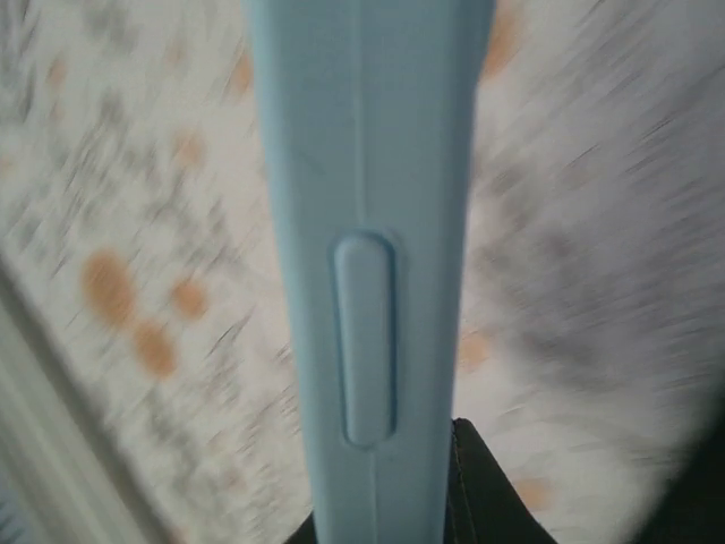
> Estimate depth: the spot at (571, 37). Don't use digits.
Fourteen centimetres.
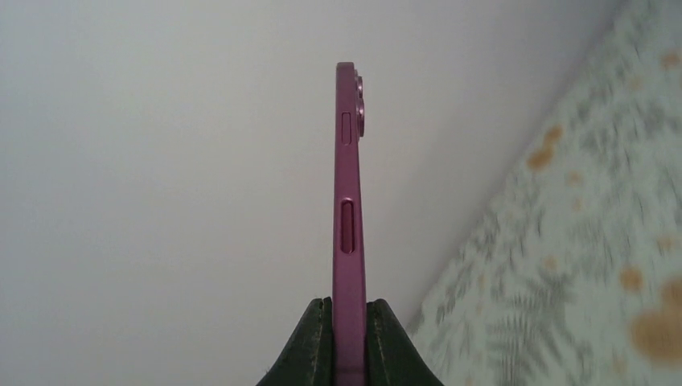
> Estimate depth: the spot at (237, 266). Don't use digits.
Forty-seven centimetres.
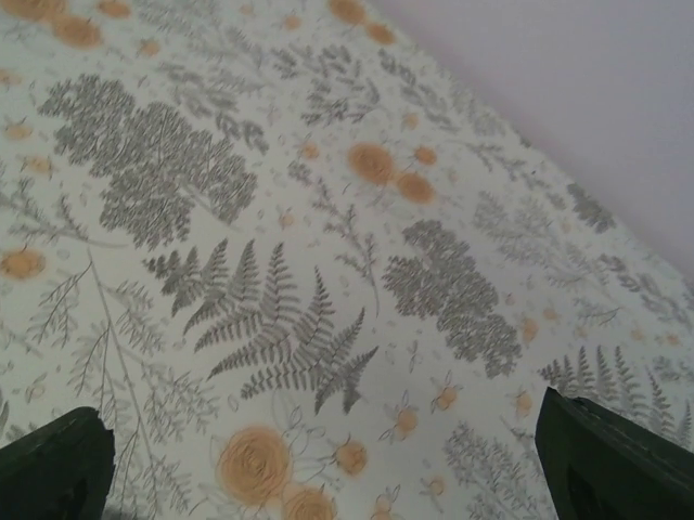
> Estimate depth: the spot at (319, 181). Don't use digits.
Thirty-five centimetres.
